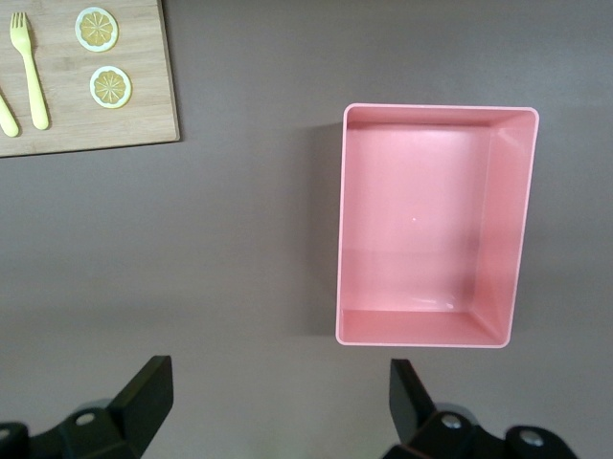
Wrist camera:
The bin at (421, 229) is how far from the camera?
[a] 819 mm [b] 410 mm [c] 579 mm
[c]
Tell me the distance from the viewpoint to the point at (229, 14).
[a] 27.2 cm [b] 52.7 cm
[b]
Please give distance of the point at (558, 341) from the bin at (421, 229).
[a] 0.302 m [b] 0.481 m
[a]
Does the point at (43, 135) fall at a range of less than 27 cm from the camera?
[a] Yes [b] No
[b]
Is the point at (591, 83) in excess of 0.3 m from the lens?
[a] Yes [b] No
[a]
